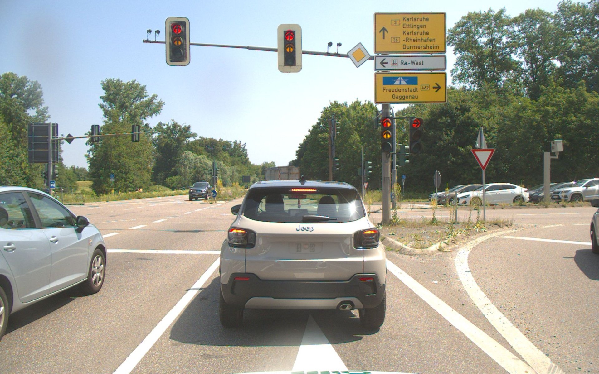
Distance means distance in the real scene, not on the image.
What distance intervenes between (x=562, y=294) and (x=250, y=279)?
4.85m

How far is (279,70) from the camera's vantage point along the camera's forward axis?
16.4 meters

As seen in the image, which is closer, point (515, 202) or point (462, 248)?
point (462, 248)

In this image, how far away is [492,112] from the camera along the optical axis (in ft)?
183

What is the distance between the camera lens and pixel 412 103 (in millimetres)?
16745

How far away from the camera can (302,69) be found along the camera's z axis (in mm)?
16580

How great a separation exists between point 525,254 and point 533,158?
1702 inches

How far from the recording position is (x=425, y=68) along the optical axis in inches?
660

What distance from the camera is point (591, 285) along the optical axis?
26.0 ft

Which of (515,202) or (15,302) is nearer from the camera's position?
(15,302)

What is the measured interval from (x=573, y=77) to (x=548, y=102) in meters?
14.9

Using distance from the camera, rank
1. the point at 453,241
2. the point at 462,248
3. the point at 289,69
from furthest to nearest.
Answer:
the point at 289,69, the point at 453,241, the point at 462,248

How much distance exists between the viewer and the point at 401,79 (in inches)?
660

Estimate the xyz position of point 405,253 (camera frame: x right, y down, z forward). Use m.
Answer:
(2.26, 1.48, 11.28)

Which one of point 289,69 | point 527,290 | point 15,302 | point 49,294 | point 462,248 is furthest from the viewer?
point 289,69

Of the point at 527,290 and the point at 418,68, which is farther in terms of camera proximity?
the point at 418,68

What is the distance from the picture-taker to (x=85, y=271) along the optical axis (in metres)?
6.35

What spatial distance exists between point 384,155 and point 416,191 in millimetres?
8571

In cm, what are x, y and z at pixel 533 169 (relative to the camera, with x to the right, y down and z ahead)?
(2425, -152, 5345)

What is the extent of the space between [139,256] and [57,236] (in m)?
4.59

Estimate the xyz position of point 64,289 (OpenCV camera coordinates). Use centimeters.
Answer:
(-274, 115, 576)

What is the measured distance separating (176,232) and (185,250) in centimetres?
442

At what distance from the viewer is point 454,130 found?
181 feet
